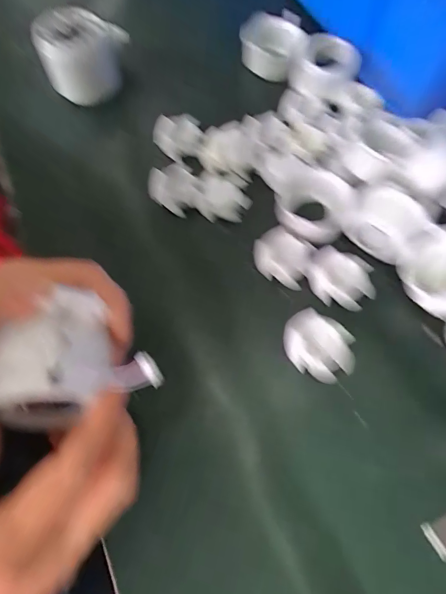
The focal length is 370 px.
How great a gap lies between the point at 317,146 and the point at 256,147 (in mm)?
55

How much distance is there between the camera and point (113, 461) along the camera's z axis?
0.169 m

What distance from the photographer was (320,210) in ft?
1.022

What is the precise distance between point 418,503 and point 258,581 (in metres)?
0.121

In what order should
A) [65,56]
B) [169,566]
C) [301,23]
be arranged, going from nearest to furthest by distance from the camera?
[169,566], [65,56], [301,23]

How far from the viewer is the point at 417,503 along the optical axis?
244mm

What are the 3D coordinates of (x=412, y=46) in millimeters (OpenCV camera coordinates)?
(196, -258, 378)

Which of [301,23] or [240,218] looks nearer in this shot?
[240,218]

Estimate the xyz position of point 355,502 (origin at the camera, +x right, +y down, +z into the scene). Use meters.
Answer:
(0.092, 0.143, 0.256)

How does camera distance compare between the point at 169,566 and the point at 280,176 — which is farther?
the point at 280,176

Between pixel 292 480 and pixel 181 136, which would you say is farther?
pixel 181 136

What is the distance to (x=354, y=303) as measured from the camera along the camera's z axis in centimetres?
27.1

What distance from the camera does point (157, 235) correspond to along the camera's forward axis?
1.075 ft

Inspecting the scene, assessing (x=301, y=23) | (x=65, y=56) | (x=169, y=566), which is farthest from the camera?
(x=301, y=23)

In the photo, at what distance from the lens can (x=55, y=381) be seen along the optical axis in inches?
6.45

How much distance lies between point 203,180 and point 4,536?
10.18 inches

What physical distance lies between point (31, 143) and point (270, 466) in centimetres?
35.1

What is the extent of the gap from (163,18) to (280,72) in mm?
327

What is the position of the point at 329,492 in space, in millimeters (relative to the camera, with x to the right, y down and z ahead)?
(76, 139, 262)

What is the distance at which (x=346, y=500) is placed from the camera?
258mm

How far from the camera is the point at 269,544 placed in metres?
0.264

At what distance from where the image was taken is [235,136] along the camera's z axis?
31.2 cm

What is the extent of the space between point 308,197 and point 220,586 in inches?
11.77
